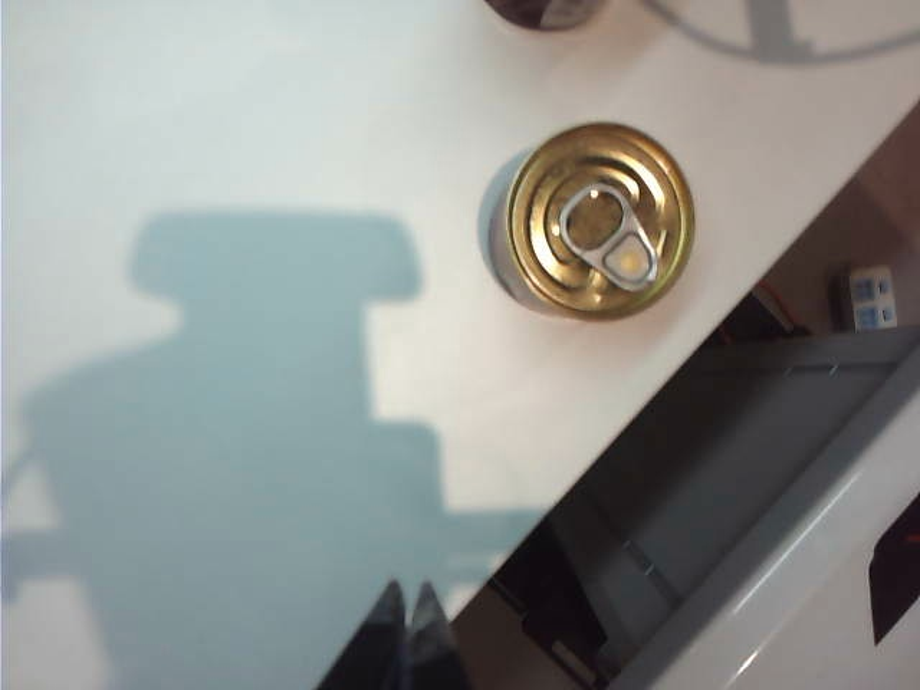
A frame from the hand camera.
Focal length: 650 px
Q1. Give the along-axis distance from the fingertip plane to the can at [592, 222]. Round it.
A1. 11 centimetres.

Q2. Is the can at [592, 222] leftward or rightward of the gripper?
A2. Right.

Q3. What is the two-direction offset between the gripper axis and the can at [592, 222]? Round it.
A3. Right: 4 centimetres and up: 2 centimetres.

